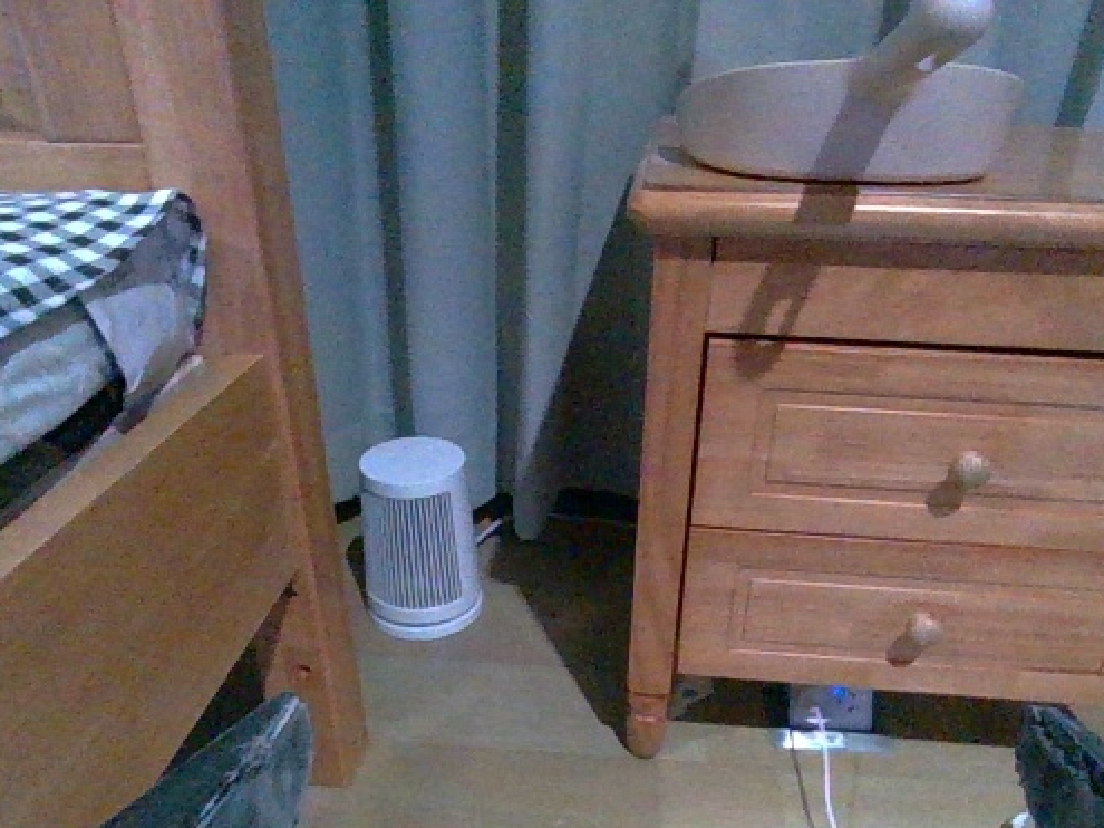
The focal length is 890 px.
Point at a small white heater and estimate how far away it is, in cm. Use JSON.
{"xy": [418, 541], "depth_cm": 89.3}
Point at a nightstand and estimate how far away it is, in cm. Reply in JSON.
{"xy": [964, 425], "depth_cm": 62.1}
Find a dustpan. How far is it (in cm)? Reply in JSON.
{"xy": [850, 114], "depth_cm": 53.4}
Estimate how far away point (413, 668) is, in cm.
93.2
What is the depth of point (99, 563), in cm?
39.5
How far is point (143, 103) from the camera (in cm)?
47.6
